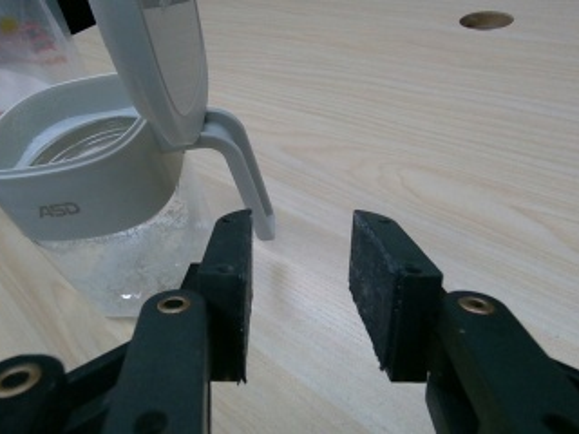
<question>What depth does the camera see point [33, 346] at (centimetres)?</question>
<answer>About 20.3 centimetres.</answer>
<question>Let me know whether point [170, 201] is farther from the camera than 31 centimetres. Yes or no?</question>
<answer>no</answer>
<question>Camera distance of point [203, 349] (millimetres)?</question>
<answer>Point [203, 349] sits about 58 millimetres away.</answer>
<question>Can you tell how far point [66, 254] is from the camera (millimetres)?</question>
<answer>Depth: 167 millimetres.</answer>
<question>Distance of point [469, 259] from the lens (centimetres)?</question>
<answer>Approximately 20.8 centimetres.</answer>
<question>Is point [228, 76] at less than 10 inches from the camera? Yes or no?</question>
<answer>no</answer>
